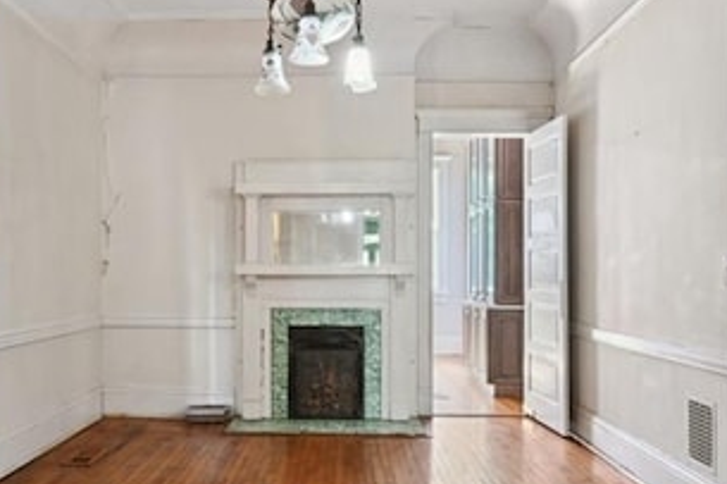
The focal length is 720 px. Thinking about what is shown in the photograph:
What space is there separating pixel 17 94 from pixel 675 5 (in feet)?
12.2

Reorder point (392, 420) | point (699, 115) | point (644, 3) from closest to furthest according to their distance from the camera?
1. point (699, 115)
2. point (644, 3)
3. point (392, 420)

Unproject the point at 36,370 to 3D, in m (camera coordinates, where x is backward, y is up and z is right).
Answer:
(-4.45, -0.83, -2.10)

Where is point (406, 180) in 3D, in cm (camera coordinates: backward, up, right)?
(-569, 48, 32)

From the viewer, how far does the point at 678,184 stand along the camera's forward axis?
12.3ft

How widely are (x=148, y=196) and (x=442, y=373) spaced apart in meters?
4.33

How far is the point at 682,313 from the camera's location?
368 cm

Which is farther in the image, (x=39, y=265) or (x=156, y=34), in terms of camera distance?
(x=156, y=34)

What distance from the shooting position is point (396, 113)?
5822 millimetres

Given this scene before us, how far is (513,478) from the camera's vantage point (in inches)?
164

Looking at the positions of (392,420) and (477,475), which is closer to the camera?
(477,475)

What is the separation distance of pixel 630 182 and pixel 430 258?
6.32 feet

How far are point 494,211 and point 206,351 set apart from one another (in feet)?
11.3

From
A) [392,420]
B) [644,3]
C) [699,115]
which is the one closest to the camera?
[699,115]

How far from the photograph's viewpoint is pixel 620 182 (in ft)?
14.8

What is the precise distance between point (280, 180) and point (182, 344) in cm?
155

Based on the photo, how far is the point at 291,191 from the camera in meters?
5.61

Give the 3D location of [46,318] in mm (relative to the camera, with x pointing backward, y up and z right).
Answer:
(-4626, -510, -2114)

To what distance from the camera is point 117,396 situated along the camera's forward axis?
18.6 ft

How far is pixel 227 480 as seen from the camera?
4017 mm

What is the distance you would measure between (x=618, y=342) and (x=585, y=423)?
0.86 metres

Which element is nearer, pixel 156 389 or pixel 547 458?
pixel 547 458

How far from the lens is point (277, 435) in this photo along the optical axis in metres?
5.16
